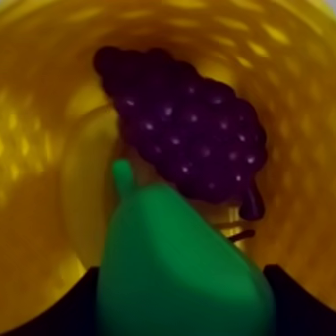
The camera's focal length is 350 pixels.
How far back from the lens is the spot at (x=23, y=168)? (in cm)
19.8

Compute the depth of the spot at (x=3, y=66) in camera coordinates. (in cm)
15.9

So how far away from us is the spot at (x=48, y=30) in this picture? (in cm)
16.0

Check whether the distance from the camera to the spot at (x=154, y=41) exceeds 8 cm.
yes

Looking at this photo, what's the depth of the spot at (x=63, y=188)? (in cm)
22.7

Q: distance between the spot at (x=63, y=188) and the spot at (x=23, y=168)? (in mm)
36

